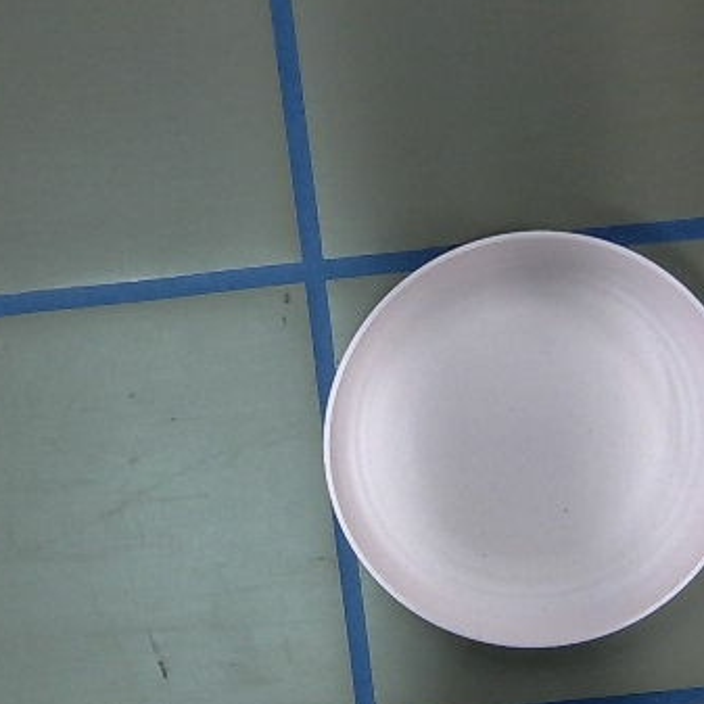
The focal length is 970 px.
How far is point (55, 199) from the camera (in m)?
0.466
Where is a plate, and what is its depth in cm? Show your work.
Pixel: (540, 437)
Opposite edges: (536, 232), (536, 648)
Apparent size = 648 - 232 = 416 px
Real size ≈ 20.3 cm
Depth = focal length × real size / apparent size = 970 × 20.3 / 416 = 47.3 cm
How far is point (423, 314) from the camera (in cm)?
46.4
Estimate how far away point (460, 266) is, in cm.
45.3
